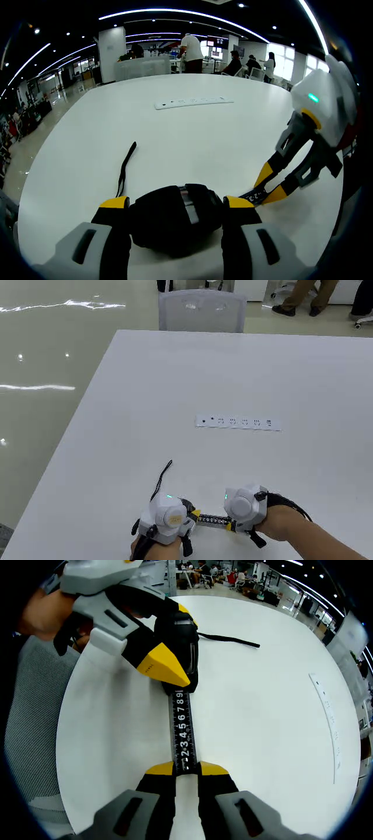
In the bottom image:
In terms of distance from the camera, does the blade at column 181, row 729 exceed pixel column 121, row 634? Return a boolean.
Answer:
true
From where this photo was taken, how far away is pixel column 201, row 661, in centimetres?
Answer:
Roughly 18 cm.
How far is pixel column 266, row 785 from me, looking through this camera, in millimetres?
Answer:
Maybe 106 mm.
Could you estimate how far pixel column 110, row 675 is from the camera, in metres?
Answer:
Depth: 0.18 m.
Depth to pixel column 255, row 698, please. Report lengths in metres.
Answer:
0.16 m or so.
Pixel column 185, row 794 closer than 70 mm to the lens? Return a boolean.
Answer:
false
